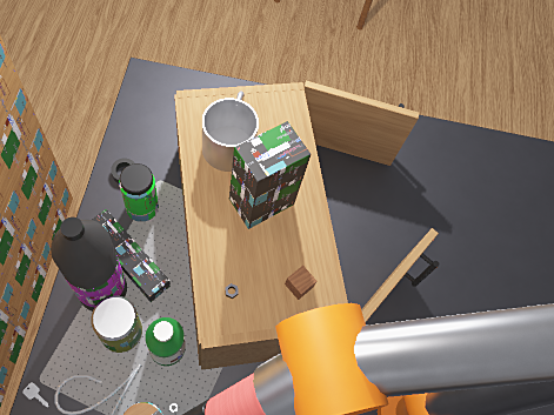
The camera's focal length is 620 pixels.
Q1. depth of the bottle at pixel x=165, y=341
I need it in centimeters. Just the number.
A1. 100.0

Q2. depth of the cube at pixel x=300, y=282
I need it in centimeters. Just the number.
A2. 95.8

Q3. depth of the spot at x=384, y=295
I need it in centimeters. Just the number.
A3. 100.0

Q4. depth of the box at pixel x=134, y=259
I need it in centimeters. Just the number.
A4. 114.1

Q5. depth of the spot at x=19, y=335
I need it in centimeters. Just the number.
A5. 195.1

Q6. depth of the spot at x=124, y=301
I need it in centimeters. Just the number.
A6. 103.6

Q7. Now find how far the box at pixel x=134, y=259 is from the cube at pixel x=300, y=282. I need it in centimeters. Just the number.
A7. 34.9

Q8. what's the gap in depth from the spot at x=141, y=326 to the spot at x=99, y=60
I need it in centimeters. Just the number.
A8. 133.8

